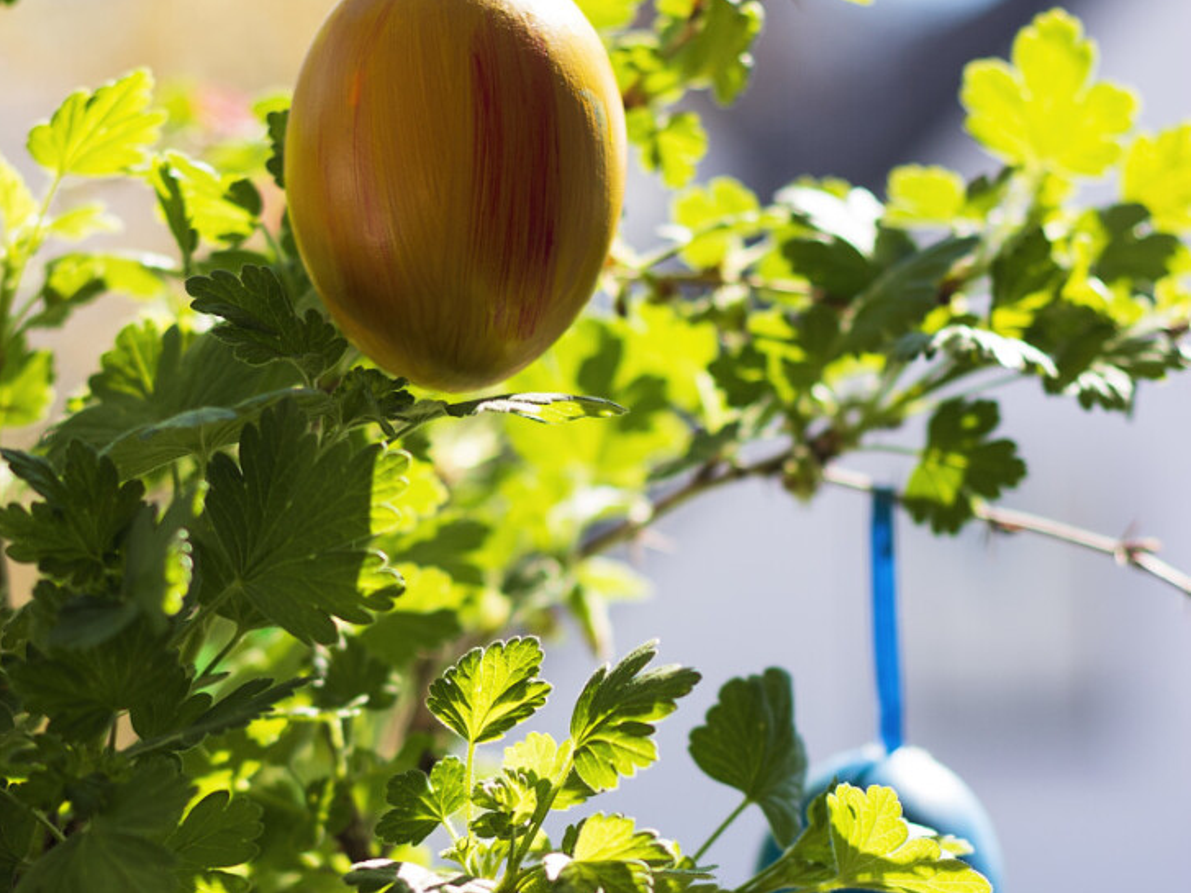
the blue ribbon longest visible dimension: 48 millimeters
the blue ribbon width across: 4 millimeters
width (the green leaf located at x=292, y=531): 30 millimeters
camera-to-green leaf located at x=292, y=531 distance: 324 millimeters
est. distance the green leaf located at x=292, y=531 to the easter egg located at x=457, y=167: 54 millimeters
nearer to lens (the easter egg located at x=457, y=167 / the blue ribbon): The easter egg
